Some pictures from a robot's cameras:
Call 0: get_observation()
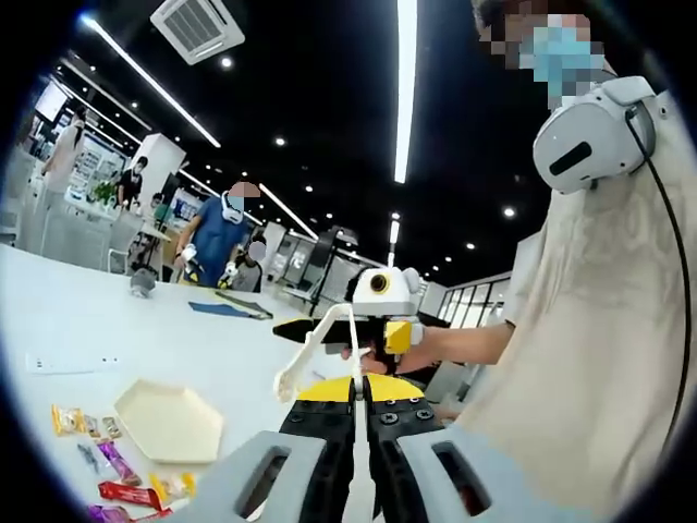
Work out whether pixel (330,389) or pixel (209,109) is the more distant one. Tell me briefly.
I'd go with pixel (209,109).

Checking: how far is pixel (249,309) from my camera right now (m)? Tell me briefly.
It's about 1.29 m away.

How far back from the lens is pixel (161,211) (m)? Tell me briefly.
Approximately 2.70 m.

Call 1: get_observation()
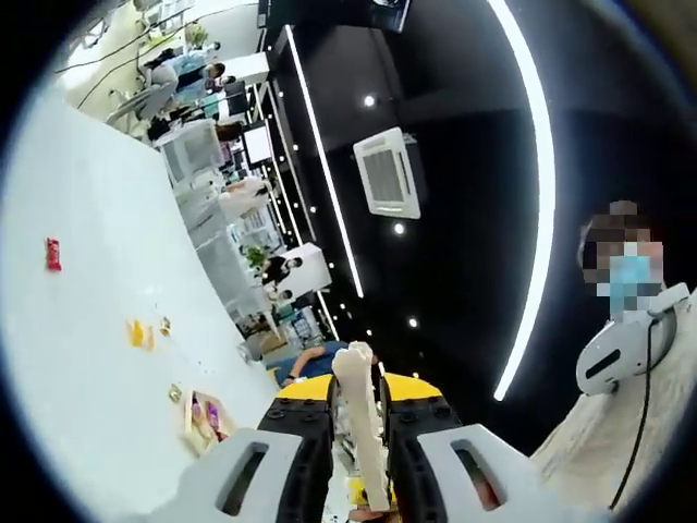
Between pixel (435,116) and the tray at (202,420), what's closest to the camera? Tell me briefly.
Should be the tray at (202,420).

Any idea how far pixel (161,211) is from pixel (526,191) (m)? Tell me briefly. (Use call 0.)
The distance is about 5.29 m.

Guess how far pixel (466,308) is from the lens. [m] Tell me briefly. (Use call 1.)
It's roughly 2.35 m from the lens.

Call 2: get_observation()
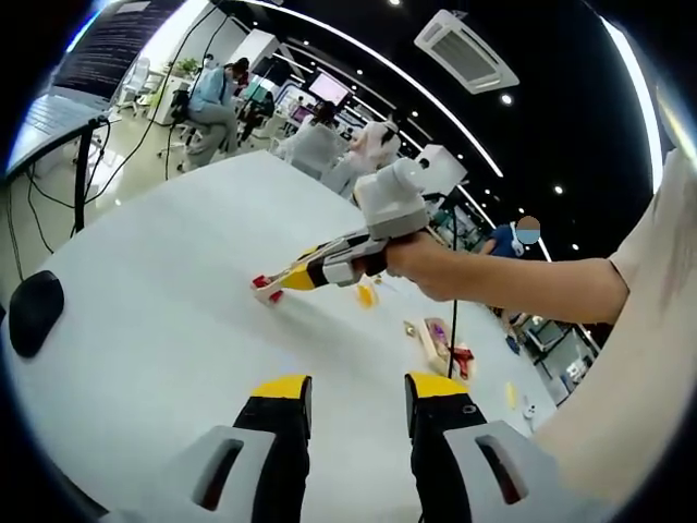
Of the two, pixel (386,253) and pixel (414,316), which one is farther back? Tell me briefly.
Pixel (414,316) is farther.

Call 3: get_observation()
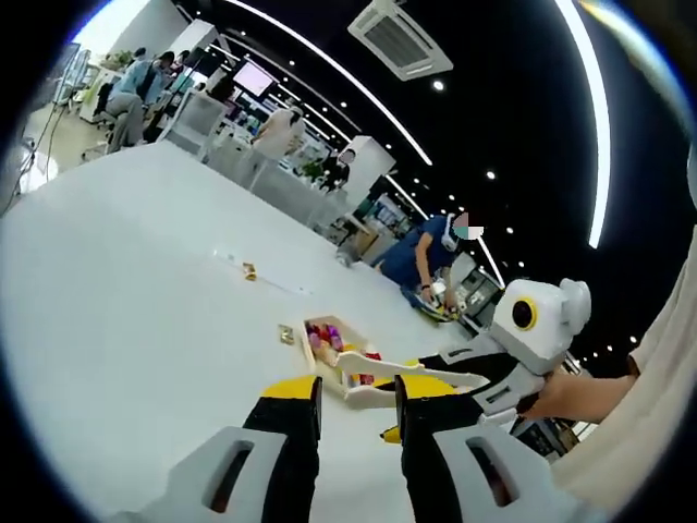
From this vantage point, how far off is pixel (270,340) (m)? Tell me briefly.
Estimated at 0.36 m.

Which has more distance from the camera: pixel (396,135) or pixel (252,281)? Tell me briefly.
The more distant is pixel (396,135).

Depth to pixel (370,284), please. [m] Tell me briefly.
Looks like 1.08 m.

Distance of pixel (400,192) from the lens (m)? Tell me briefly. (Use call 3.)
That's 5.18 m.

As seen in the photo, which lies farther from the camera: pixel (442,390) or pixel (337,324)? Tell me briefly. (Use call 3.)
Pixel (337,324), by depth.

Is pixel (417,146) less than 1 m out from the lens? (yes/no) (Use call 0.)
no

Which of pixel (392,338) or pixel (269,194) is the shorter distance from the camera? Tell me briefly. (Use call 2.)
Looks like pixel (392,338).

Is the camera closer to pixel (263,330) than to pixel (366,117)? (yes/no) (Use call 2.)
yes

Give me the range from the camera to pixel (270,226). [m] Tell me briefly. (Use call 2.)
Its depth is about 0.46 m.

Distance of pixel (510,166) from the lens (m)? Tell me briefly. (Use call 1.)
Its depth is about 1.32 m.

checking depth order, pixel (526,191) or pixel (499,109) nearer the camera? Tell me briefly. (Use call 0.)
That would be pixel (499,109).

